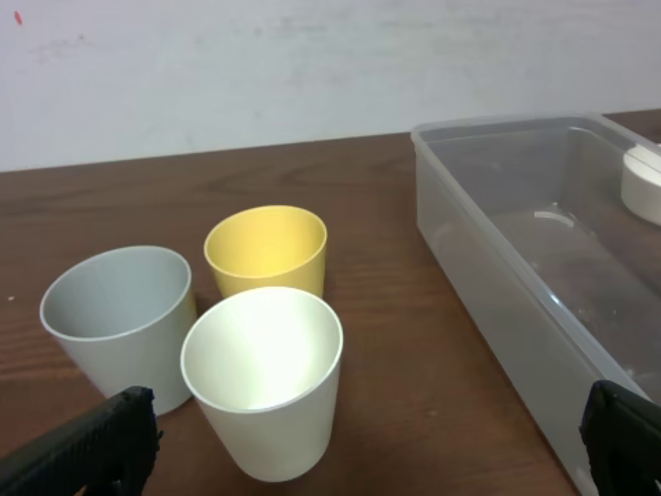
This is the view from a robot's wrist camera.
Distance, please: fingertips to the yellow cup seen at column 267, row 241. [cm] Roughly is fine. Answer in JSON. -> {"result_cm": 23}
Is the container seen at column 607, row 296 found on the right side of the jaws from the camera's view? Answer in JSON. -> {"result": true}
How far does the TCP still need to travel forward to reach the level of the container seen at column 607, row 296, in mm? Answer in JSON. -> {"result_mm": 232}
